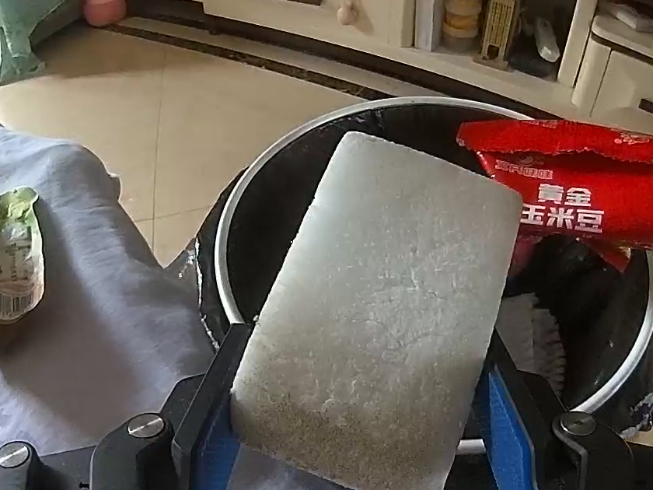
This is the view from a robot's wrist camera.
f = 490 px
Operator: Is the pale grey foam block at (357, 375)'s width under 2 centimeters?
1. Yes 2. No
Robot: 2. No
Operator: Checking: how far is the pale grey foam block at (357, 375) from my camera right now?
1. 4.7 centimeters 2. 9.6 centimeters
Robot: 2. 9.6 centimeters
